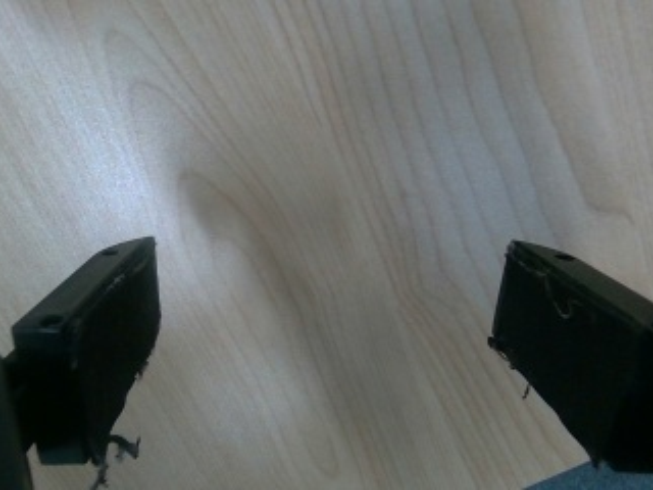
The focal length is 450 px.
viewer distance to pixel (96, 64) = 12 cm
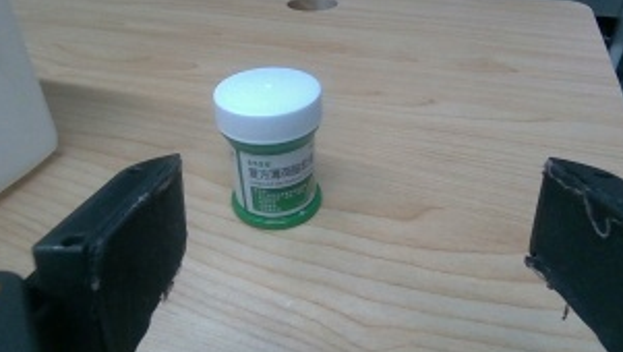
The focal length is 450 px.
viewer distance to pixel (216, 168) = 22 cm
